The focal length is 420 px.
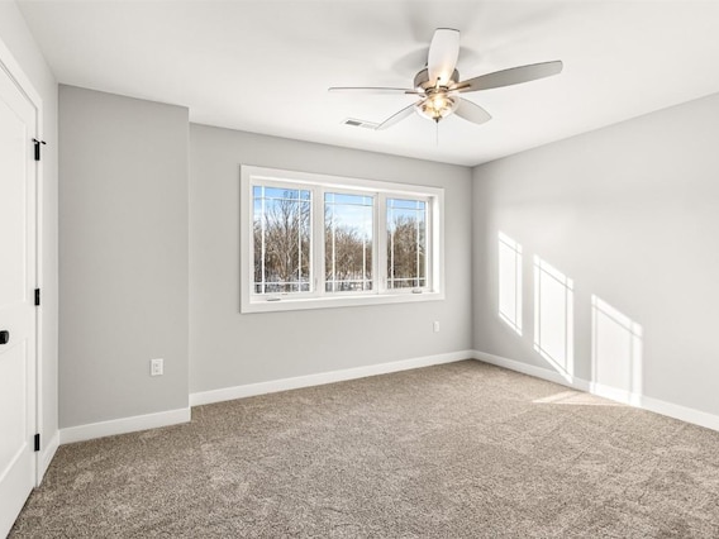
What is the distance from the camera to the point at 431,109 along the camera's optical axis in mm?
2499

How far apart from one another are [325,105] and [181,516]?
288 centimetres

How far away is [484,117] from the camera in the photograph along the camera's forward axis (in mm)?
2715

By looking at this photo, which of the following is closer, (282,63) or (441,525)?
(441,525)

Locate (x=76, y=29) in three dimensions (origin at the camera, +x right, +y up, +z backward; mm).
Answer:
(-1541, 1308, -2308)

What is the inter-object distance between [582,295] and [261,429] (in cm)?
319

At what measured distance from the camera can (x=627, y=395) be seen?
3628 mm

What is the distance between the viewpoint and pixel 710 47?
2393 millimetres

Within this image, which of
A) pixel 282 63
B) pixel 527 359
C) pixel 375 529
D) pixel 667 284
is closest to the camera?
pixel 375 529

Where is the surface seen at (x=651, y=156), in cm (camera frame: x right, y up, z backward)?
(245, 95, -345)

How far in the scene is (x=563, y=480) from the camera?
235 centimetres

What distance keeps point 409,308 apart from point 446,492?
2767mm

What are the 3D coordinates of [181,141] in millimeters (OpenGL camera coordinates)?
(-1407, 1018, -3337)

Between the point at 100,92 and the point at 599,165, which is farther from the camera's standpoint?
the point at 599,165

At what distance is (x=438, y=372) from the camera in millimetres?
4700

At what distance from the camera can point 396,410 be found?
11.5 ft

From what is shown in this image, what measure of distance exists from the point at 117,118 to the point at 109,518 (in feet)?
8.60

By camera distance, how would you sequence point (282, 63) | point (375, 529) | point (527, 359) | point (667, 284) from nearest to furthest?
point (375, 529) → point (282, 63) → point (667, 284) → point (527, 359)

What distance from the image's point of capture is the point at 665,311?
337 centimetres

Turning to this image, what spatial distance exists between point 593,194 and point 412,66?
234 centimetres

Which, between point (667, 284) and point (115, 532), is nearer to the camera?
point (115, 532)

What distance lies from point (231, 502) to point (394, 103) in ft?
9.51

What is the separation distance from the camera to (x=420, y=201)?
5187 mm
